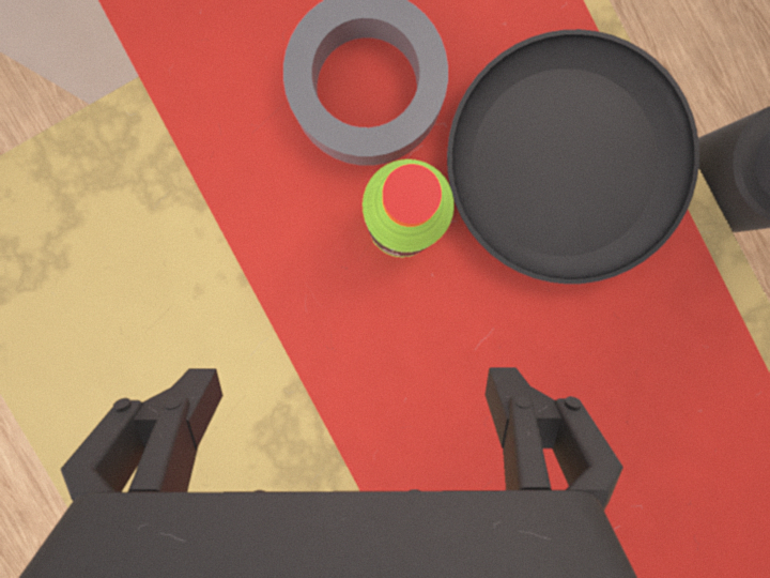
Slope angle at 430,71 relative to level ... 0 degrees
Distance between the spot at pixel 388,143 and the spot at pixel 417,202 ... 10 cm
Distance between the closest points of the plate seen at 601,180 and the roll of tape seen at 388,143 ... 1 cm
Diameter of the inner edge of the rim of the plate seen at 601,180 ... 17 cm
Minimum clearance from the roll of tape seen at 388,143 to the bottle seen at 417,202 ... 2 cm
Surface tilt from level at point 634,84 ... 24 degrees
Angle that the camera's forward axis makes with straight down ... 2 degrees
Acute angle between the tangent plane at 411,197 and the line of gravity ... 90 degrees
